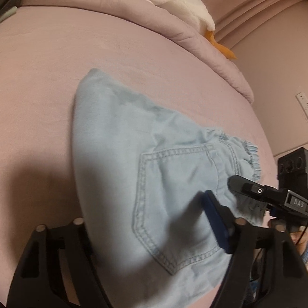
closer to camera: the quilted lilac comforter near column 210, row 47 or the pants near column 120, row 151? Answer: the pants
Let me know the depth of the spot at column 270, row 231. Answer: 59 mm
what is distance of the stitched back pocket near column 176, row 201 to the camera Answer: 108 mm
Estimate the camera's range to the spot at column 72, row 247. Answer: 55 mm
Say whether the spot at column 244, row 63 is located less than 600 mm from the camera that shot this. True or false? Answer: false
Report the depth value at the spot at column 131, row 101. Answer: 112 mm
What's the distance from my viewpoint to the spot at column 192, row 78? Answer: 308 mm
